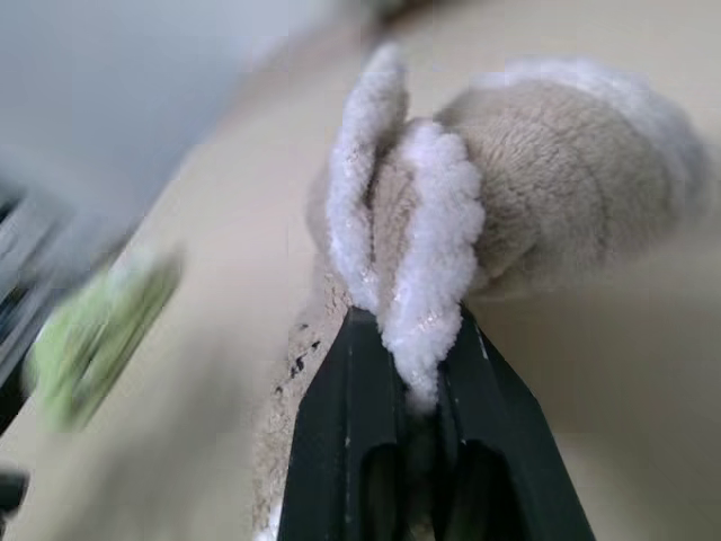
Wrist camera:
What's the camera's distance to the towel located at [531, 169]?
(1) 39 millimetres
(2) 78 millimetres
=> 2
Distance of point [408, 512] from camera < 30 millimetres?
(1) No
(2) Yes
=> 1
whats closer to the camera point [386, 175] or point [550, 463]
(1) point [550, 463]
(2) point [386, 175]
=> 1
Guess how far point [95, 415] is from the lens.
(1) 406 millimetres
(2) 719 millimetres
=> 1
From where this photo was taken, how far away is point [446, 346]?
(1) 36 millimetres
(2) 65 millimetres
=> 2
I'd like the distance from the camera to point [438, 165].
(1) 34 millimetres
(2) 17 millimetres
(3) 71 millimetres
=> 3
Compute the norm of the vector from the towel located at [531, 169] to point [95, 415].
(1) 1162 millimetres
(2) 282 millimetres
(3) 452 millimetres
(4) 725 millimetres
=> 3
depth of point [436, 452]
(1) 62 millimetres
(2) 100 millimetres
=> 1
